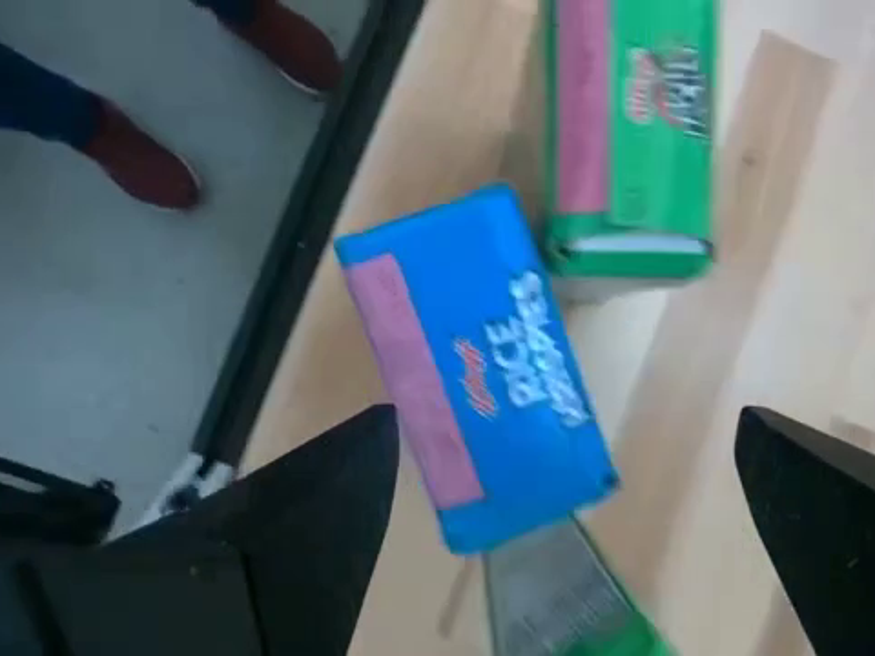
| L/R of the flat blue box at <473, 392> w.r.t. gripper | left |
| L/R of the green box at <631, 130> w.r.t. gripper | right |
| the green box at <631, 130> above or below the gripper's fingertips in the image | above |
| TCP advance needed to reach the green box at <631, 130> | 3.6 centimetres |
